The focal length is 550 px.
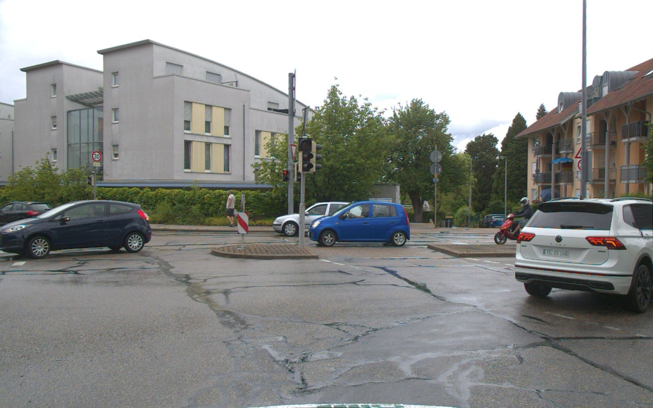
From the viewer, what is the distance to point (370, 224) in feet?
59.3

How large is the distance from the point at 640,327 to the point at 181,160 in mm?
36841

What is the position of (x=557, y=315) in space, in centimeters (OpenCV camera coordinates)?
(328, 159, 797)

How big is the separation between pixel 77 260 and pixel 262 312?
8.72 metres

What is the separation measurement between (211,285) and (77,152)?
4482 centimetres

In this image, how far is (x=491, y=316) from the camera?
781 centimetres

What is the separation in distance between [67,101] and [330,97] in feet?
102

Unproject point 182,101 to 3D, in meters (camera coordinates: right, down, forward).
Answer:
(-11.06, -7.02, 40.59)

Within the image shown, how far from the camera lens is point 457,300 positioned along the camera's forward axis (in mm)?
8986

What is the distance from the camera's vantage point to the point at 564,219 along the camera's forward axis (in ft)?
27.2

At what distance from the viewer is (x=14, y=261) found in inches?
568

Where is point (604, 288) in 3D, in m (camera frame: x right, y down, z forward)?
(3.82, 1.17, 7.70)

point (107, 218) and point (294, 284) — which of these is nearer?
point (294, 284)

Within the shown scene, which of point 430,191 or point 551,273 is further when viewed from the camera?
point 430,191

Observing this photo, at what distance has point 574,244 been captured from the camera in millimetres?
8061

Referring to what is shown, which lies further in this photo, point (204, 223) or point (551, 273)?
point (204, 223)

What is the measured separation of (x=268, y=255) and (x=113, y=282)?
15.3 ft

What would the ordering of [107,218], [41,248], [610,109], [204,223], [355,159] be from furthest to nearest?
[610,109] > [204,223] > [355,159] > [107,218] > [41,248]

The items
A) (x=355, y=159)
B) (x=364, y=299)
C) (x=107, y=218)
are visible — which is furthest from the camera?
(x=355, y=159)

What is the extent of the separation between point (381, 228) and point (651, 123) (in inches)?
847

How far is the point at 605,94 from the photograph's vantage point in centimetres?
4501

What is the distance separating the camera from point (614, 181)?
44419mm

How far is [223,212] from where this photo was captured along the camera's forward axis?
2972 cm
